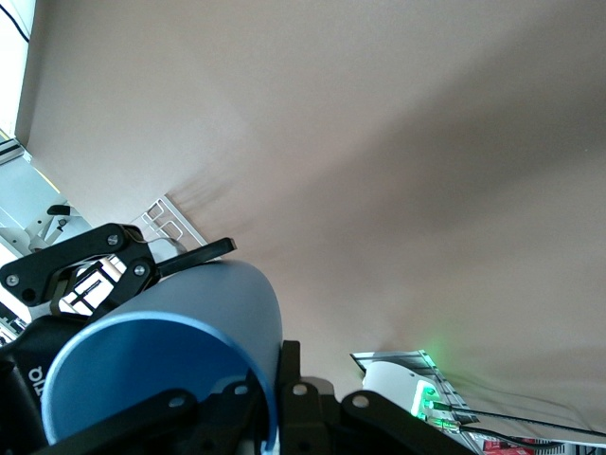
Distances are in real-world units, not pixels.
dist the spot at (x=164, y=141) to the spot at (x=487, y=15): 58 cm
dist the spot at (x=96, y=75) to the spot at (x=572, y=429): 108 cm
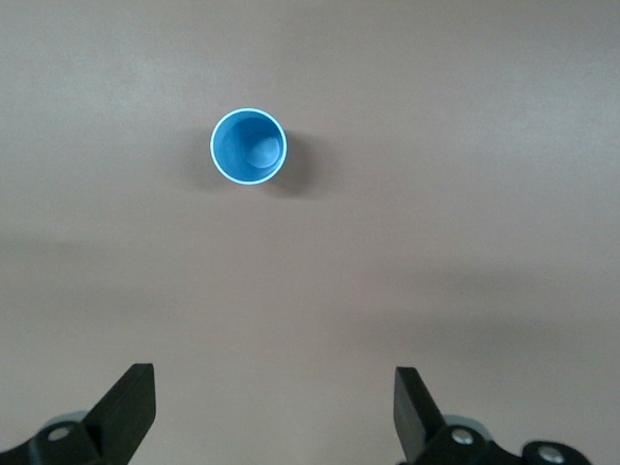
dist the spot at (x=161, y=244) to the spot at (x=182, y=32): 27 cm
dist the spot at (x=78, y=314) to the spot at (x=355, y=116): 47 cm
